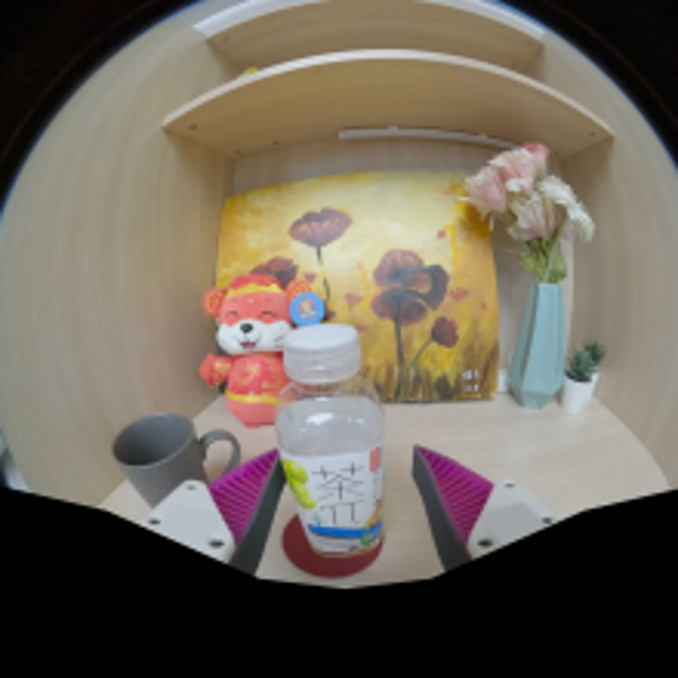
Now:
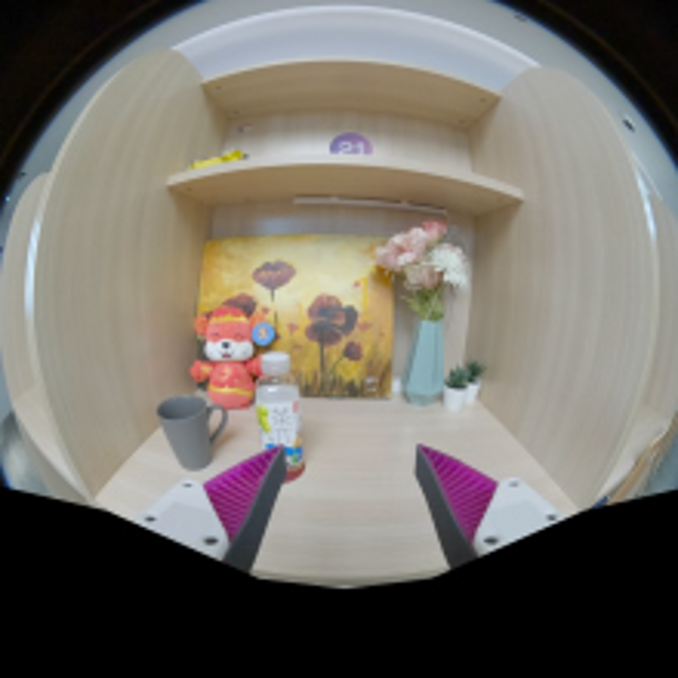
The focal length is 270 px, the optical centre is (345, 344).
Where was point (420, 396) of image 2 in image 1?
[539, 394]
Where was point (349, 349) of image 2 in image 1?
[439, 329]
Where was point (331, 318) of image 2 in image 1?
[410, 284]
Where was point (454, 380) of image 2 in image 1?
[578, 370]
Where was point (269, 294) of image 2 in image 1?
[315, 254]
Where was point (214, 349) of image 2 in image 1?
[229, 336]
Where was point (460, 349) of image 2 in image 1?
[566, 329]
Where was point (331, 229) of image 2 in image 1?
[394, 168]
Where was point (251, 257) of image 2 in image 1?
[286, 208]
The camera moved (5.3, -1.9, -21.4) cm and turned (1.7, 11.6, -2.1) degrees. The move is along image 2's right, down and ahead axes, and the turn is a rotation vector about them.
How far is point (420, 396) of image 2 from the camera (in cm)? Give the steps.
In image 1: (539, 394)
Lens distortion: too large to triangulate
Estimated depth ≈ 60.3 cm
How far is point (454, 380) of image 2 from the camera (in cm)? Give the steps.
In image 1: (578, 370)
Lens distortion: too large to triangulate
Estimated depth ≈ 59.1 cm
